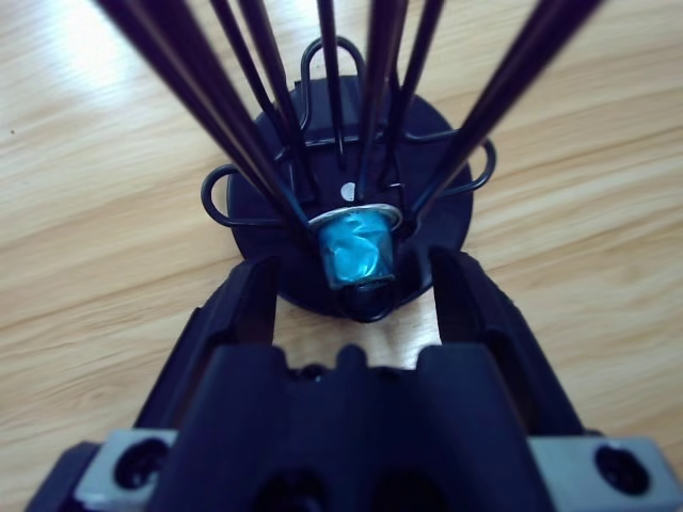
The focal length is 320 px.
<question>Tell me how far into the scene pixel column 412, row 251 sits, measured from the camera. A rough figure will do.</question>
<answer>14 cm</answer>
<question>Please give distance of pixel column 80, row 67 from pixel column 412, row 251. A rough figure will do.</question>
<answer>19 cm</answer>
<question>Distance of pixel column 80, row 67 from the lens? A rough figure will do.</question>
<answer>16 cm</answer>
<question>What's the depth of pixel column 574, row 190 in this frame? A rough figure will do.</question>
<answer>15 cm</answer>
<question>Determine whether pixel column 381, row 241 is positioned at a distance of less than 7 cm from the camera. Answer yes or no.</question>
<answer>No</answer>
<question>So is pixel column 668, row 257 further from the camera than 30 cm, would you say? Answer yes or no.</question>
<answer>No</answer>
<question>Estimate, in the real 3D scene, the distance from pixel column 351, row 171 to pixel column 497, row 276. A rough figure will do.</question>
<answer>8 cm</answer>
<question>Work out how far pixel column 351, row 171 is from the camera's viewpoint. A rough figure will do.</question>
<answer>14 cm</answer>
